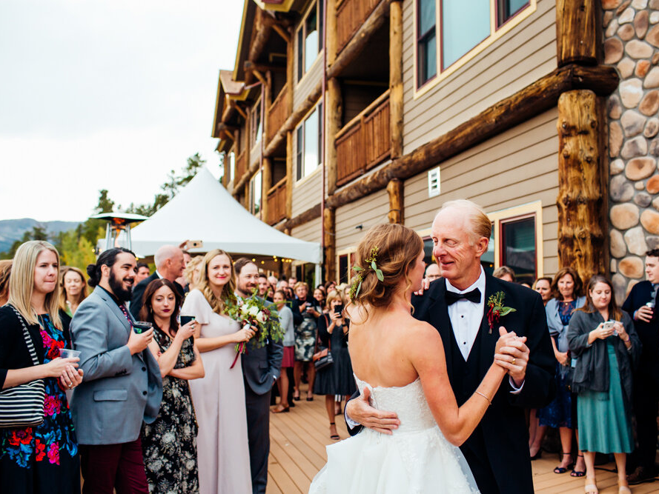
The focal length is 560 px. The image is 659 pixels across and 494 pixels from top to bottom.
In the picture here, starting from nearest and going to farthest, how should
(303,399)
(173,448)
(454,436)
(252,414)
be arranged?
(454,436), (173,448), (252,414), (303,399)

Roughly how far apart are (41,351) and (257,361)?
2027 mm

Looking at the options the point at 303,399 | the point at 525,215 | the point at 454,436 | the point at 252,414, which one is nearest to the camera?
the point at 454,436

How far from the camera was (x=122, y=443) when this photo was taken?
11.7 ft

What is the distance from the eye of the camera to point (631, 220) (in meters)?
5.50

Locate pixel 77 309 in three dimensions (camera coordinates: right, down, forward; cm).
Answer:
(-163, 41, 365)

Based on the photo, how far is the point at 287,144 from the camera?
18.5 metres

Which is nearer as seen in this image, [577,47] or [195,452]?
[195,452]

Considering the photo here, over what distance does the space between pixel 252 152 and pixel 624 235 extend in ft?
65.9

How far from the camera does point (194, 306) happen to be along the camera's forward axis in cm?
465

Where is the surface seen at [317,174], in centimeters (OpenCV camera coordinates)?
(-31, -195, 1498)

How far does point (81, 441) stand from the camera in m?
3.42

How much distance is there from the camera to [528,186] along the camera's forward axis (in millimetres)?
6620

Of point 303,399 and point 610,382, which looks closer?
point 610,382

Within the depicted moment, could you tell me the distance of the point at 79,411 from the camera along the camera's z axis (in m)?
3.47

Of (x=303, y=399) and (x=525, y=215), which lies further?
(x=303, y=399)

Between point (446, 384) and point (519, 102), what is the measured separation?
5.27 meters

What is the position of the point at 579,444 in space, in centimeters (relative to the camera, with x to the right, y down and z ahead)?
(236, 187, 521)

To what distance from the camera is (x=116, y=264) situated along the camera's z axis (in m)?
3.79

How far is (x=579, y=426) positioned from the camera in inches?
208

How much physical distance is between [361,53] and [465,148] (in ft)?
17.0

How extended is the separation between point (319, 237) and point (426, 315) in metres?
12.6

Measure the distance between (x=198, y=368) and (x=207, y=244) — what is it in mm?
5381
